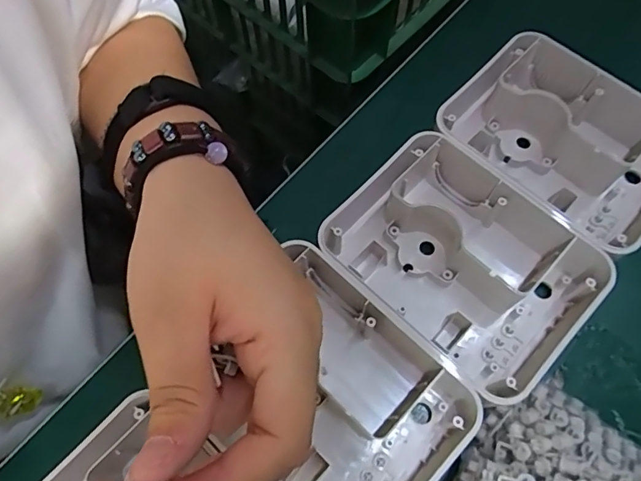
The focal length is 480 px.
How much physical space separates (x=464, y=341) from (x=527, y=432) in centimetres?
5.3

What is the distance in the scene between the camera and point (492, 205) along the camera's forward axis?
0.890 feet

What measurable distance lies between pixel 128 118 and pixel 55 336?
0.12 m

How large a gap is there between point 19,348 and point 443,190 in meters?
0.24

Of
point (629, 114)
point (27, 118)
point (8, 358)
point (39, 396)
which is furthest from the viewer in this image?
point (629, 114)

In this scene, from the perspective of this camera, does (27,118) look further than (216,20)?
No

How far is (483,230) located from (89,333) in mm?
230

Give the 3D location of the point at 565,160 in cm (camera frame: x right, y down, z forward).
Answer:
(14.7, -4.8, 28.8)

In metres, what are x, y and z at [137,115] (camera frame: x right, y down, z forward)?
(-0.082, -0.056, 0.214)

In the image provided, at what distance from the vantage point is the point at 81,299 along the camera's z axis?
240mm

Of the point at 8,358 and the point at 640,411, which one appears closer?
the point at 8,358

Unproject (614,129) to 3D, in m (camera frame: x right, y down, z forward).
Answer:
(0.186, -0.070, 0.304)

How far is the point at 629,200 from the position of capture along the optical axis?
294 mm

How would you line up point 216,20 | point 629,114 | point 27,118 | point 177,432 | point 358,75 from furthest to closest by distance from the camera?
point 216,20
point 358,75
point 629,114
point 27,118
point 177,432

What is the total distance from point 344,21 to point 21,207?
0.765 ft

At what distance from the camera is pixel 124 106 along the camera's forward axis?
0.22m

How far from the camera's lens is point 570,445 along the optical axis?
213mm

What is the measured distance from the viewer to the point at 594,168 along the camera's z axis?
0.920 ft

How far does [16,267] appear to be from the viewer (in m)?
0.19

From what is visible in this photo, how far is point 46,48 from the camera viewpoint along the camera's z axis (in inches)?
7.81

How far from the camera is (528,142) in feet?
1.01

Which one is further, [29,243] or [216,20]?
[216,20]

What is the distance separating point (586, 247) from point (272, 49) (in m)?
0.31
